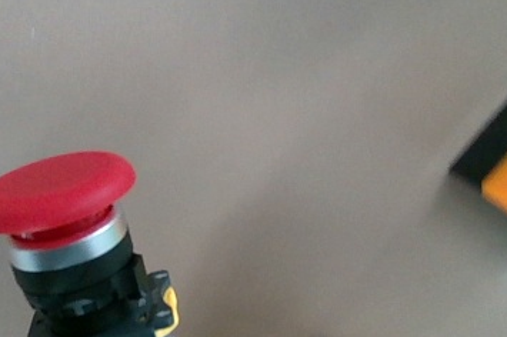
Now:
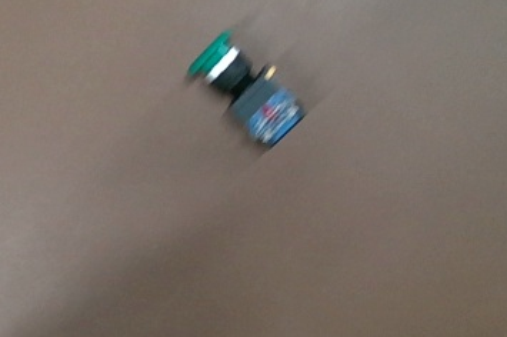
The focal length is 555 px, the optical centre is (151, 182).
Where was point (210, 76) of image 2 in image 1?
out of view
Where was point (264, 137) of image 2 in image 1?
out of view
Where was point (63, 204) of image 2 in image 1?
out of view
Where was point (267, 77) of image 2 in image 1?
out of view
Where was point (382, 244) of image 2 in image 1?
out of view
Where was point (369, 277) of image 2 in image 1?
[326, 35]
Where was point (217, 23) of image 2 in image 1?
out of view
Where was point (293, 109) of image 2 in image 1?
out of view
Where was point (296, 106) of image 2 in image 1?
out of view
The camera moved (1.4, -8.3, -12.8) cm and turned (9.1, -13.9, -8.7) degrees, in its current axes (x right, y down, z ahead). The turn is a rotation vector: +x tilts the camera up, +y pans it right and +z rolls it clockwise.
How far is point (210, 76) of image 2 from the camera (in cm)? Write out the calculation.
Match in image 1: out of view, so can't triangulate
Estimated depth ~ 37.0 cm
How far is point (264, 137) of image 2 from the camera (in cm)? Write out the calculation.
Match in image 1: out of view, so can't triangulate
Estimated depth ~ 37.0 cm
